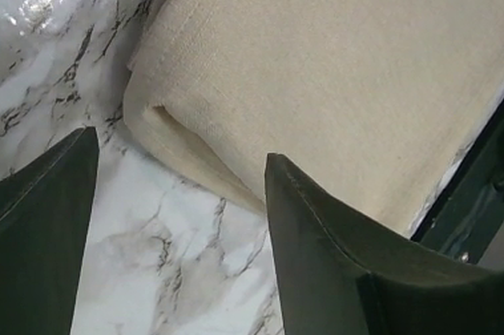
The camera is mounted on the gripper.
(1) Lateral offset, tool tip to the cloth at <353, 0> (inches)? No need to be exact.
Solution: right by 3 in
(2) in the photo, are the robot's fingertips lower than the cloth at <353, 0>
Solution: yes
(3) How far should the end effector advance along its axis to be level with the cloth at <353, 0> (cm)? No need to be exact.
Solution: approx. 12 cm
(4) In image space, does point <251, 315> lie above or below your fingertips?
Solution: below
